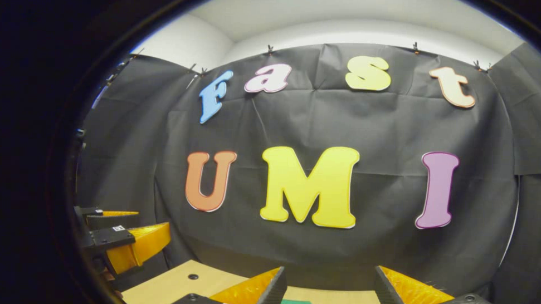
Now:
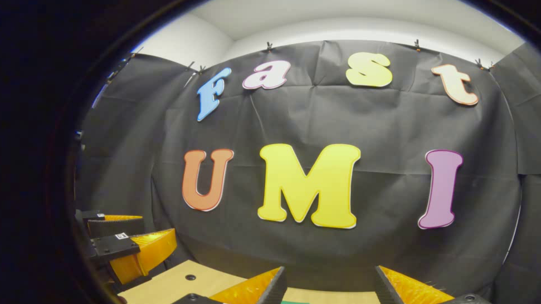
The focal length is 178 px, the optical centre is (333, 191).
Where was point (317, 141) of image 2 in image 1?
[318, 144]
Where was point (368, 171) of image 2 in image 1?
[367, 173]
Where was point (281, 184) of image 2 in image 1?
[282, 185]
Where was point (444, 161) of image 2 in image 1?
[440, 163]
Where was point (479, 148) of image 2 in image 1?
[476, 150]
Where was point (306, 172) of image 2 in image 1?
[307, 174]
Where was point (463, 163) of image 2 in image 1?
[460, 164]
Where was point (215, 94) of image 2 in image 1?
[218, 97]
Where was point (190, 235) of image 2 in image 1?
[193, 236]
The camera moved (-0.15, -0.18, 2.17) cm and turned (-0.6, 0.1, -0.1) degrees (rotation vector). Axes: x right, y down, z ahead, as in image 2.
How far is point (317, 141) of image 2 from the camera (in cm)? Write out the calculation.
Same point in image 1: (318, 144)
Lens distortion: too large to triangulate
Estimated depth ≈ 58.1 cm
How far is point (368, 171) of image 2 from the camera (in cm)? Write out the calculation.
Same point in image 1: (367, 173)
Lens distortion: small
Corrected for the turn = (367, 173) rotated by (0.6, -0.1, 0.1) degrees = (367, 171)
Parallax in x = 367 − 368 = -1 px, too small to triangulate
Estimated depth ≈ 56.0 cm
